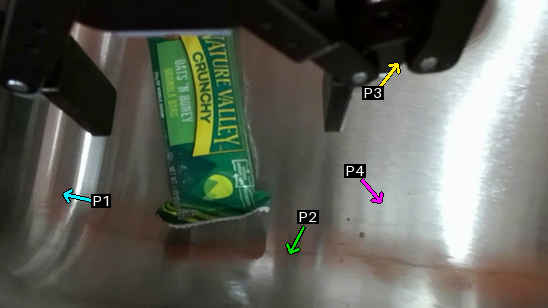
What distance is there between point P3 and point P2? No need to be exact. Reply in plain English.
Around 12 cm.

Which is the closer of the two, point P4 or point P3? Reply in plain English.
Going with point P3.

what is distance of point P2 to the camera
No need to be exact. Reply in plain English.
That's 21 cm.

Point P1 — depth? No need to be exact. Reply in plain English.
Point P1 sits about 20 cm away.

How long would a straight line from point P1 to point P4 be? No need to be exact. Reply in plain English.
Close to 17 cm.

